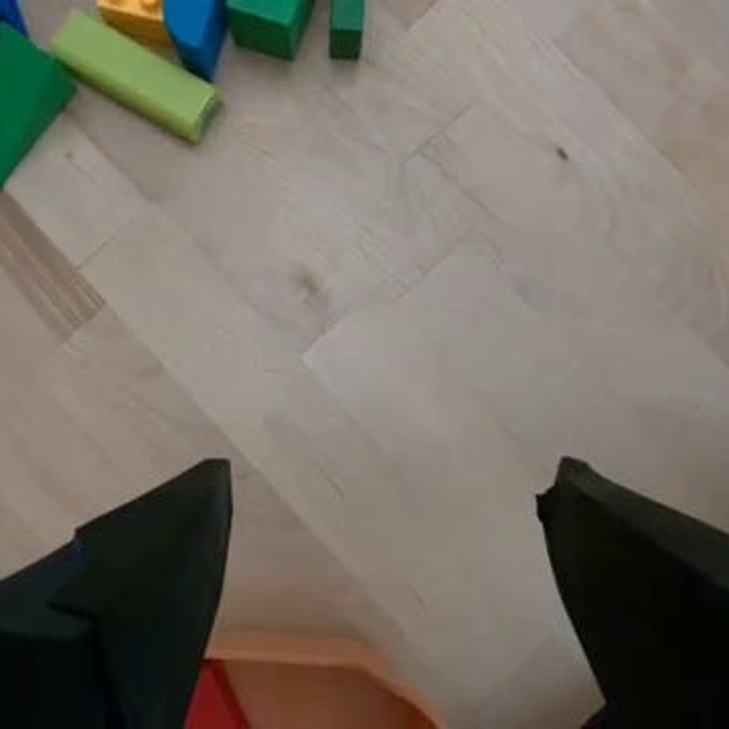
Input: In a sideways sweep starting at the far right edge of the camera view, does the gripper line up with the long green block @ (110, 61) after or before its current spot?
Output: after
Input: To fix the centring error on the long blue block @ (203, 41), should the camera be rotated left or right?
Output: left
